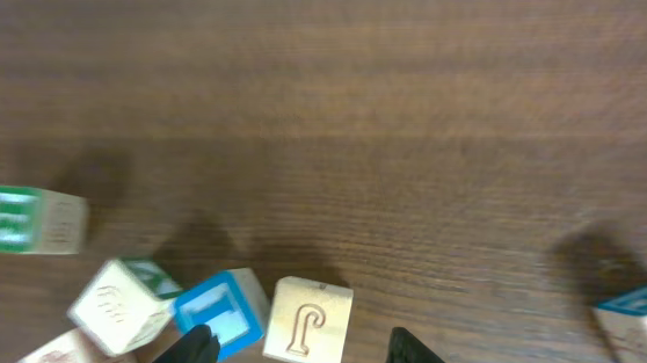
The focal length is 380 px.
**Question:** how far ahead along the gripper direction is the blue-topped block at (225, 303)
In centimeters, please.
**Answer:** 5.0

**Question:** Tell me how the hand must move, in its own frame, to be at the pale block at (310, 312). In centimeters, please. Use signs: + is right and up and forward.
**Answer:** (0.5, -2.7, 4.5)

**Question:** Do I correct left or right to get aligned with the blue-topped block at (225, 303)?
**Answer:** left

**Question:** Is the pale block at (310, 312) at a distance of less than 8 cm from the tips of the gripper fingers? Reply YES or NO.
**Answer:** YES

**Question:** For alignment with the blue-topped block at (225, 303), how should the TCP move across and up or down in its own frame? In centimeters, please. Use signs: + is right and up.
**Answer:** (-3.0, -2.7)

